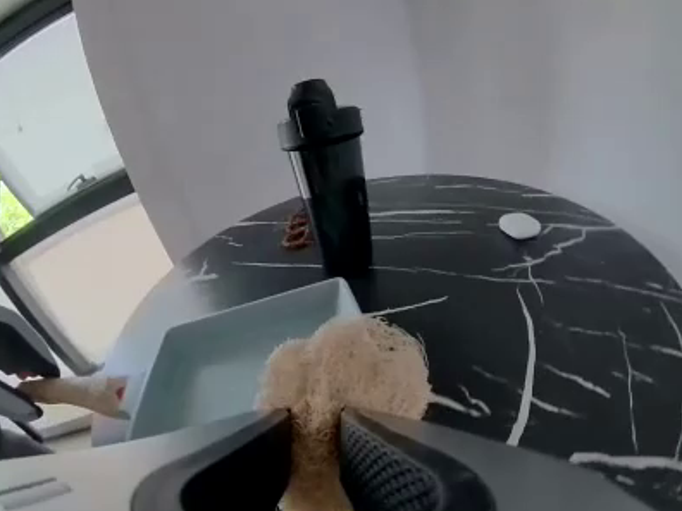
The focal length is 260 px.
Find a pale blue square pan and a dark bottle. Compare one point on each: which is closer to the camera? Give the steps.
Pale blue square pan: pixel (210, 360), depth ≈ 25.4 cm
Dark bottle: pixel (321, 135), depth ≈ 21.6 cm
Depths: 21.6 < 25.4
Answer: dark bottle
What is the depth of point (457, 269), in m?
0.287
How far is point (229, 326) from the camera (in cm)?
27.6
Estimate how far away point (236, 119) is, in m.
0.693
